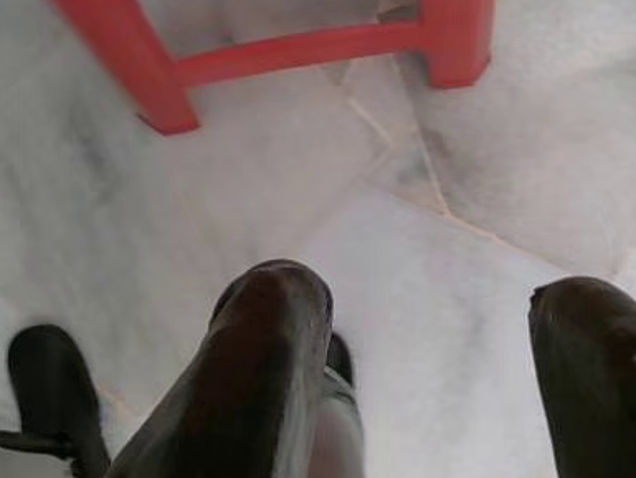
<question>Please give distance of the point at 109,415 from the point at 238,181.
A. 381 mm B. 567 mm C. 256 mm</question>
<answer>C</answer>
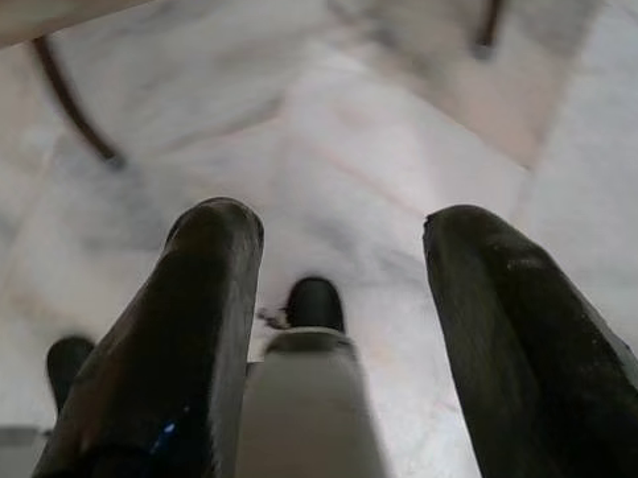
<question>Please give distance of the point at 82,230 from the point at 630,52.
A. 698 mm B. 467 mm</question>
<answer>A</answer>
